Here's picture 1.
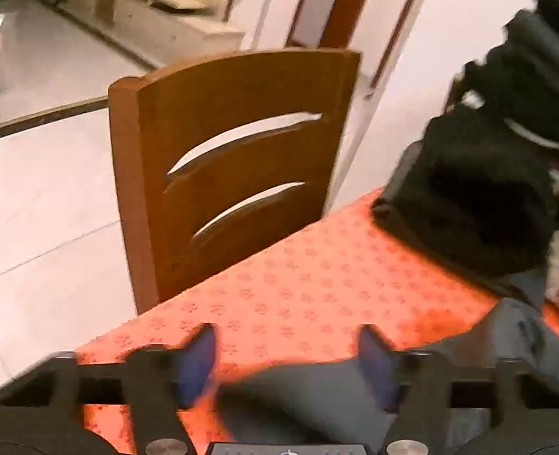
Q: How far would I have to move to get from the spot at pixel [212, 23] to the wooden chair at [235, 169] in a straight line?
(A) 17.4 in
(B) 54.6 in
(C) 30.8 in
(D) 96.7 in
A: (D)
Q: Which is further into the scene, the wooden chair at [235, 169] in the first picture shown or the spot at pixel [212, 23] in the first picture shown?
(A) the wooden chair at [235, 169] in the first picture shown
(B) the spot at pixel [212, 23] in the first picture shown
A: (B)
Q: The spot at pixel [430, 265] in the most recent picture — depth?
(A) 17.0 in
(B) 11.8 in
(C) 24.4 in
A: (A)
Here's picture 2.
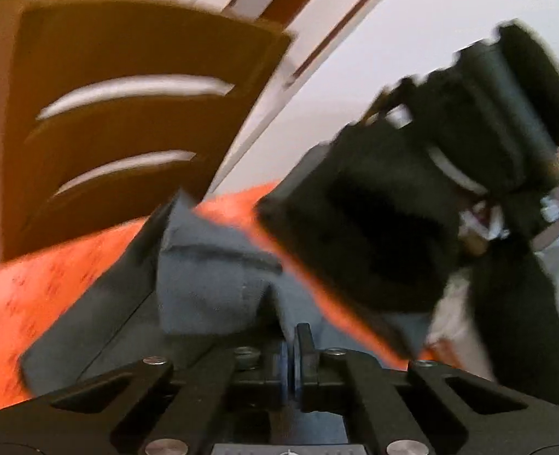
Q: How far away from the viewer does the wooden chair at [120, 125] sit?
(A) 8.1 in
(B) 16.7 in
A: (B)
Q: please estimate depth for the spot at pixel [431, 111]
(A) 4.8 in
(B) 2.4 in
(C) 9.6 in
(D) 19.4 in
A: (D)
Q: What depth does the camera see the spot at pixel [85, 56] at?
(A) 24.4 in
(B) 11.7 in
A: (B)
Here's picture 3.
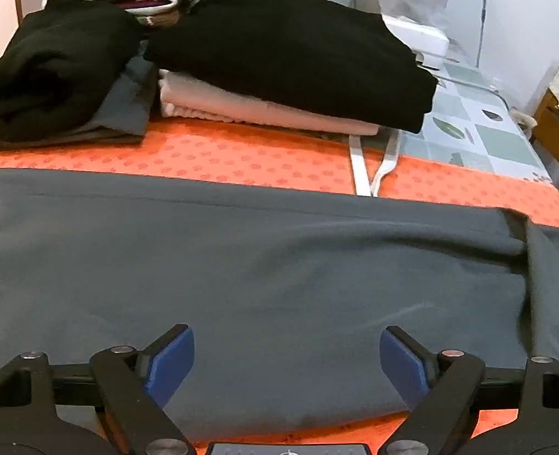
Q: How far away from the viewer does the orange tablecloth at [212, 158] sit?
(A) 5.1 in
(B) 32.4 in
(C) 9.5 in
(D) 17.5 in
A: (D)
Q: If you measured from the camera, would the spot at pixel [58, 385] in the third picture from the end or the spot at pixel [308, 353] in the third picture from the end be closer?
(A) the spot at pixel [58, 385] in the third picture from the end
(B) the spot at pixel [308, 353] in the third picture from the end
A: (A)
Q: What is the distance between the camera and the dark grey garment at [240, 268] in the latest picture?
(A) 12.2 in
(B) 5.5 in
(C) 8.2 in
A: (A)
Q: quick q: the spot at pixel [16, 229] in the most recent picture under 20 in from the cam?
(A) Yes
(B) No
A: (A)
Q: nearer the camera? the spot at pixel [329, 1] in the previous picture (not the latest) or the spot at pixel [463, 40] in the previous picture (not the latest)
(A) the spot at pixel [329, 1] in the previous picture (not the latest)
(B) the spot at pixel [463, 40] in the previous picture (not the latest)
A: (B)
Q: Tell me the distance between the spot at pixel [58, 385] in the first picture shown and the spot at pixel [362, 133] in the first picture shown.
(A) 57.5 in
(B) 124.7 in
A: (A)
